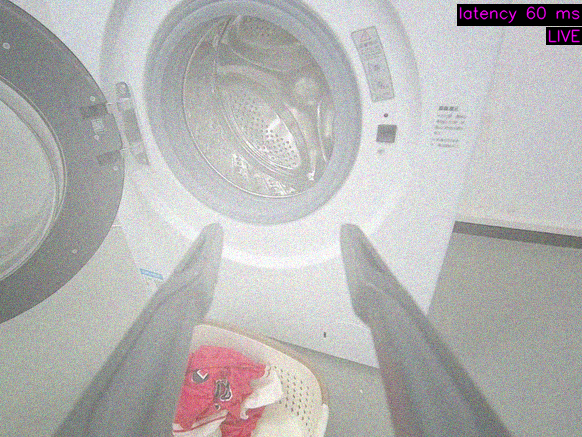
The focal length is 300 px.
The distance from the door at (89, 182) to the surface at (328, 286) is 42.5 centimeters.
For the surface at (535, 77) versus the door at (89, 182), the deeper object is the surface at (535, 77).
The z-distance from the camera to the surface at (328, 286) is 52.3 centimeters.
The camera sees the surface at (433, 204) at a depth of 39.3 centimeters.
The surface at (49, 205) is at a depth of 41.9 centimeters.
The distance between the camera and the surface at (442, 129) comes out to 34.6 centimeters.
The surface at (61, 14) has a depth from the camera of 41.6 centimeters.
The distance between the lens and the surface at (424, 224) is 41.0 centimeters.
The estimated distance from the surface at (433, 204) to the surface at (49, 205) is 53.8 centimeters.
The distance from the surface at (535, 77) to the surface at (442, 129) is 65.8 centimeters.
